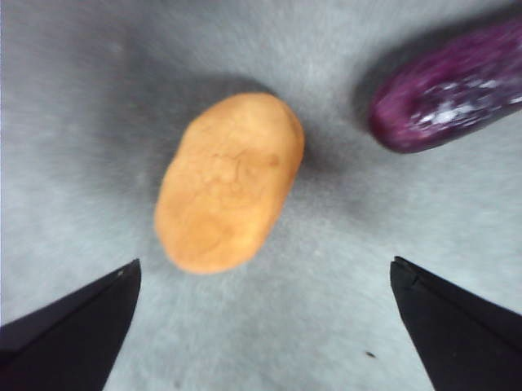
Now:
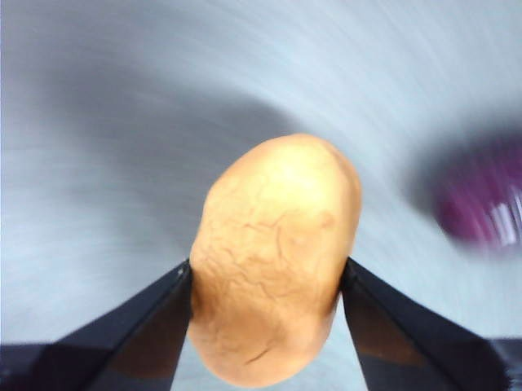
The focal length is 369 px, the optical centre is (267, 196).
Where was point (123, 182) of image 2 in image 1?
[94, 128]
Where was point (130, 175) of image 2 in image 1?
[99, 121]
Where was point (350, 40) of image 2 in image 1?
out of view
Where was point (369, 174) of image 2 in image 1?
[312, 92]
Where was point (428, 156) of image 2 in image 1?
[366, 66]
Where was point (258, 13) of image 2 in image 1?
out of view
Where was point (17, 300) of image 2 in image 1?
[24, 246]
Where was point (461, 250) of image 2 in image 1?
[407, 157]
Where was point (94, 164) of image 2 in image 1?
[68, 115]
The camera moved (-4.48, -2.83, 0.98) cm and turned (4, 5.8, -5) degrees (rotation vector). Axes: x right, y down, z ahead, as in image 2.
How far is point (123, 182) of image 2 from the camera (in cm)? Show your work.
Match in image 1: (94, 128)
Lens distortion: small
Without the rotation = (94, 128) rotated by (-4, -5.8, 5) degrees = (54, 134)
Parallax in x = 54 - 123 = -69 px
Pixels from centre = 54 - 267 = -213 px
Depth = (focal length * move right - pixels from centre * move ahead) / parallax = (369 * (-4.48) - (-213) * 0.98) / (-69) = (-1653.12 - (-208.74)) / (-69) = -1444.38 / (-69) = 20.9 cm
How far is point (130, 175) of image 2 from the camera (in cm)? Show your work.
Match in image 1: (99, 121)
Lens distortion: small
Without the rotation = (99, 121) rotated by (-4, -5.8, 5) degrees = (61, 128)
Parallax in x = 61 - 130 = -69 px
Pixels from centre = 61 - 267 = -206 px
Depth = (focal length * move right - pixels from centre * move ahead) / parallax = (369 * (-4.48) - (-206) * 0.98) / (-69) = (-1653.12 - (-201.88)) / (-69) = -1451.24 / (-69) = 21.0 cm
